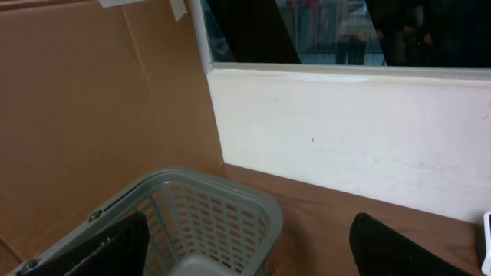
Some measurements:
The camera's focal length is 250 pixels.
<question>What is the distance between the camera and the grey plastic basket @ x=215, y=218?</question>
<answer>50.3 centimetres</answer>
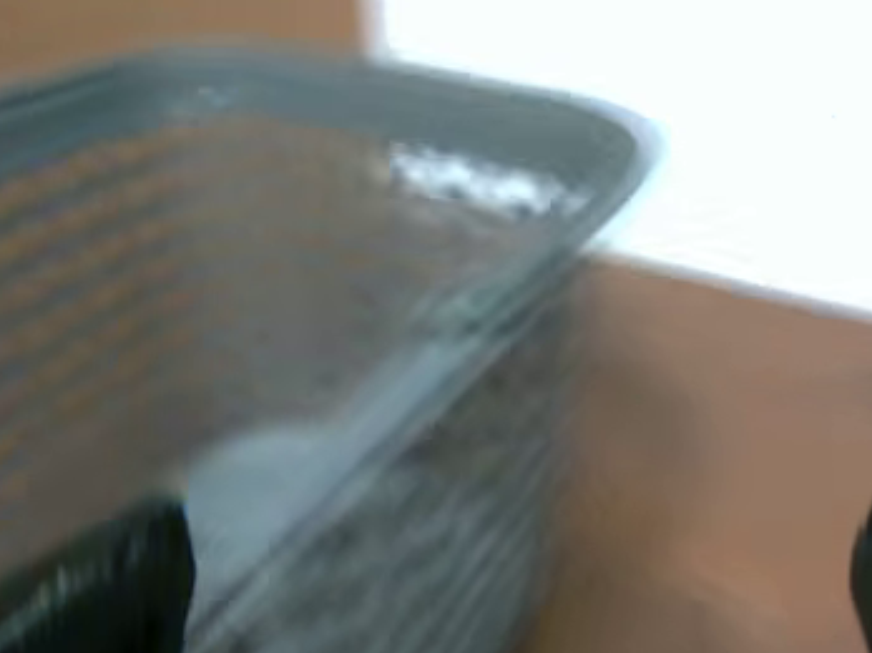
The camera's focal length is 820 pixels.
<question>What is the distance between the camera and the grey plastic lattice basket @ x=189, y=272?</question>
<answer>46.2 centimetres</answer>
